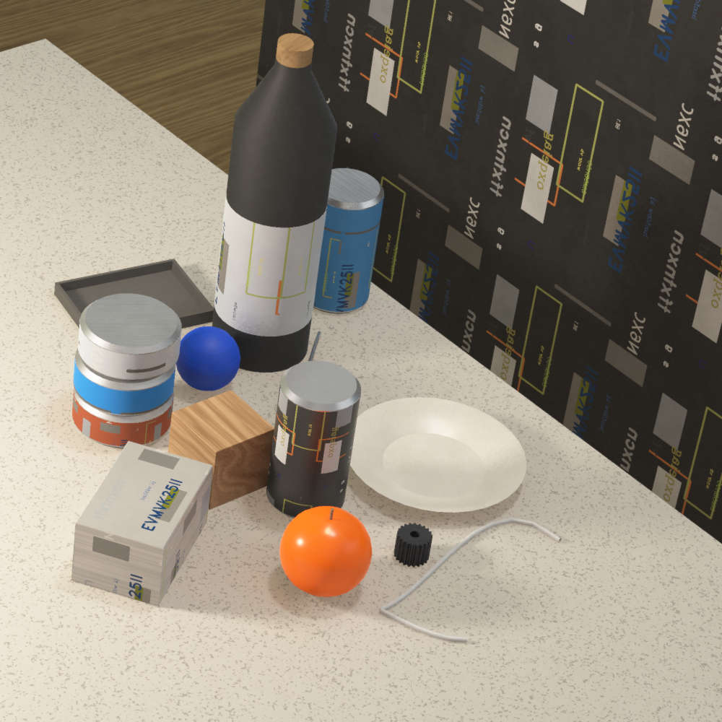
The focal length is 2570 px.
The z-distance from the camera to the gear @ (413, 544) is 2.09 metres.
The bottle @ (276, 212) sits 2.19 metres from the camera.
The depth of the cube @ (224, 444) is 2.10 metres.
